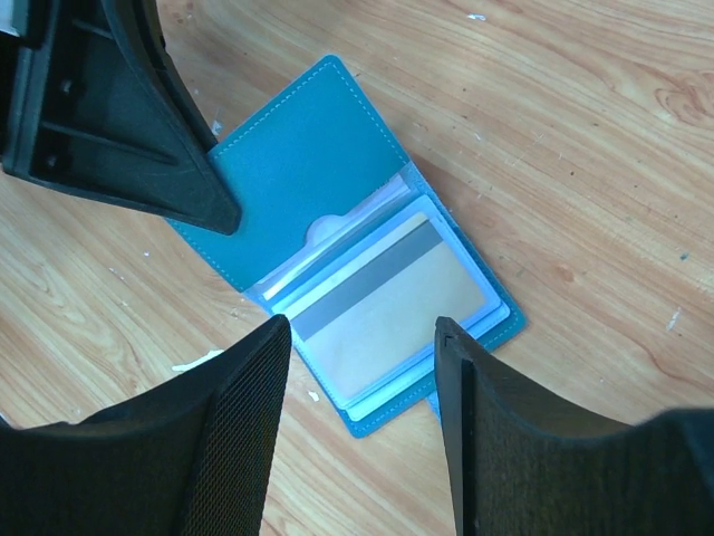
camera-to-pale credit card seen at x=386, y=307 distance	9 in
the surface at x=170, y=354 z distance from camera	11 in
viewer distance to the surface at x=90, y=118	8 in
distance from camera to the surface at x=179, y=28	12 in
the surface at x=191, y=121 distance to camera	8 in
